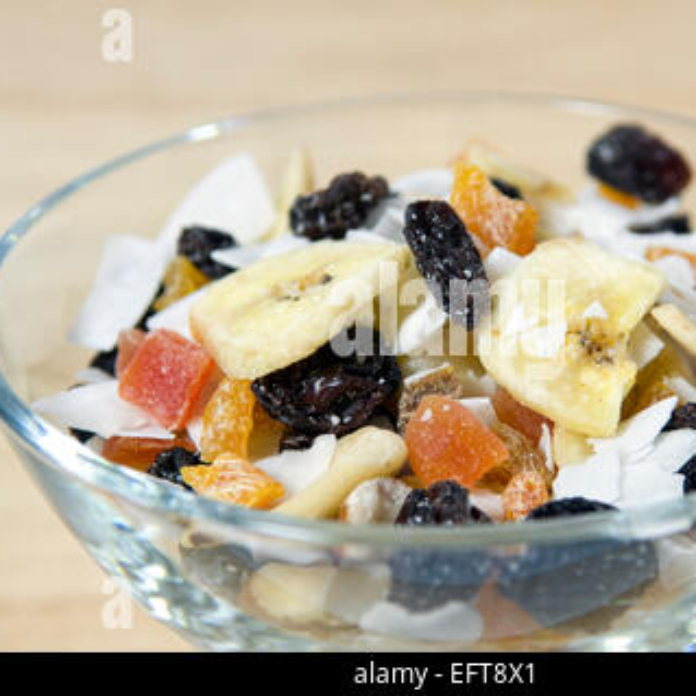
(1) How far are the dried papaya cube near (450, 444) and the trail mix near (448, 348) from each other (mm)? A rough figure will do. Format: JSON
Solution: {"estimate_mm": 21}
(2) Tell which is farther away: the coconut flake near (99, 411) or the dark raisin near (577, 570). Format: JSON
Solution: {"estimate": "coconut flake"}
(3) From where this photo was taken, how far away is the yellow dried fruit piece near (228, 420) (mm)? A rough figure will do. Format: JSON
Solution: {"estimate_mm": 245}
